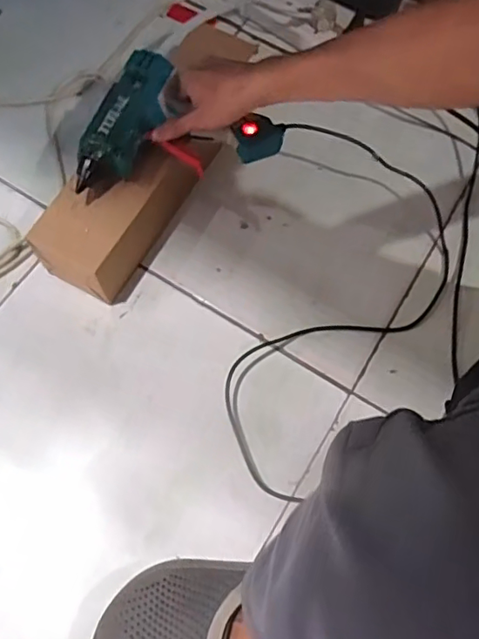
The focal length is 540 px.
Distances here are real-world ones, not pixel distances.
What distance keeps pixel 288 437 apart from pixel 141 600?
220 mm

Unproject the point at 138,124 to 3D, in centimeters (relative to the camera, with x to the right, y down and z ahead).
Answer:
(-10.9, -21.2, 59.2)

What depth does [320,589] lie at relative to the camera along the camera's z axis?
13.4 centimetres

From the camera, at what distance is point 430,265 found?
68.4 cm

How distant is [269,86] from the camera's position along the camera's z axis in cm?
50.6

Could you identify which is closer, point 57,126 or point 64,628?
point 64,628

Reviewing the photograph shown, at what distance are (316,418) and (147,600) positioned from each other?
0.254 m

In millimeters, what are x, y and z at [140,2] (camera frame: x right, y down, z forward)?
(-144, -462, 799)

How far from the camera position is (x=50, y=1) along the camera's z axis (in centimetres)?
78.1

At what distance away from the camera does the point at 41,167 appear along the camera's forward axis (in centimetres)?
69.2

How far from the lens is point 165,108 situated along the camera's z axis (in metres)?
0.604

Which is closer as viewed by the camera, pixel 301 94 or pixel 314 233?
pixel 301 94

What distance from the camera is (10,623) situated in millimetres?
509

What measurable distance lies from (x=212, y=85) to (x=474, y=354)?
41.4cm

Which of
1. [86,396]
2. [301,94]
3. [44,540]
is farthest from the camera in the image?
[86,396]

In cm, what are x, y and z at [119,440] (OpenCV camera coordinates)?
(-13.3, 13.6, 59.7)

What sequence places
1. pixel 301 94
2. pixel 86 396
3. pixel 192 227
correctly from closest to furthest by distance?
pixel 301 94 → pixel 86 396 → pixel 192 227

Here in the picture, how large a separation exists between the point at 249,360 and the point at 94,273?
0.650 ft

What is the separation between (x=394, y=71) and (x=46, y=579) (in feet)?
1.810

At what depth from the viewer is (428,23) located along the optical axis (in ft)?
1.259

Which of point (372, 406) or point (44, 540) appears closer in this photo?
point (44, 540)

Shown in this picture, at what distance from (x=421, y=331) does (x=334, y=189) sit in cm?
22.2

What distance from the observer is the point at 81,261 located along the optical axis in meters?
0.570
